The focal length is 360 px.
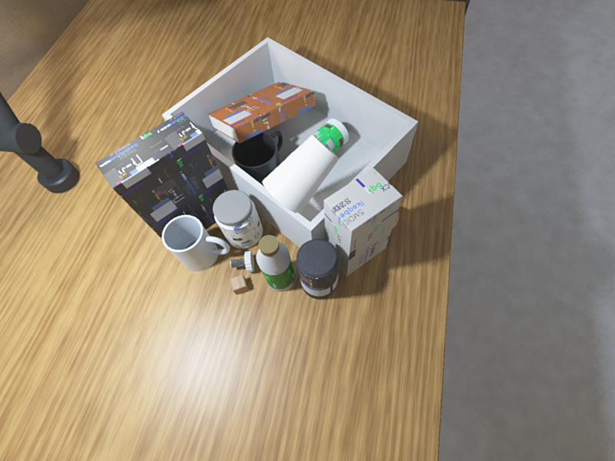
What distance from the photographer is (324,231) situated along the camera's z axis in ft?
2.08

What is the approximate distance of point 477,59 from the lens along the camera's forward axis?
83.73 inches

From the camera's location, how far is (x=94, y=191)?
31.00 inches

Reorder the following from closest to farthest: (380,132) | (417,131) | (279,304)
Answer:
(279,304), (380,132), (417,131)

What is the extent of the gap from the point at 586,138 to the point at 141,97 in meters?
2.05

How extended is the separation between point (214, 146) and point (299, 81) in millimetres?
245

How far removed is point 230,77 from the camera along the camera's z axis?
77.7 cm

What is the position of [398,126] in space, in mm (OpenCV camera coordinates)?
(177, -203, 697)

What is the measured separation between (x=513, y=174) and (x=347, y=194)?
1.56 metres

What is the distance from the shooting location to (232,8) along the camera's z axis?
3.493 ft

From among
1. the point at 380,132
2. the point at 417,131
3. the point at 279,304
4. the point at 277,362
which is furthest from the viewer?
the point at 417,131

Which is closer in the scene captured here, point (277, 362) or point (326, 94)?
point (277, 362)

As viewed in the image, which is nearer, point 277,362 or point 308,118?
point 277,362

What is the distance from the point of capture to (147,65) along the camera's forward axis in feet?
3.18

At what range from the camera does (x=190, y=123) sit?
21.85 inches

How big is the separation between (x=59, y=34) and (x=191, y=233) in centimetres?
84.7

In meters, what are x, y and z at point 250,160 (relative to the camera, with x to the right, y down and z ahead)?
(-0.126, -0.155, 0.791)

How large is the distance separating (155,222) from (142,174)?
0.11m

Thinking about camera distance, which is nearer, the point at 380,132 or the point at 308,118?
the point at 380,132

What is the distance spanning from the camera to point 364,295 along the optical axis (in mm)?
646

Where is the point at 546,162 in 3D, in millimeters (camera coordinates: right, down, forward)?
(1182, -336, 1769)

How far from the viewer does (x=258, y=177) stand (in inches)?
28.21

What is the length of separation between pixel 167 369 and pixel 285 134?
542 mm
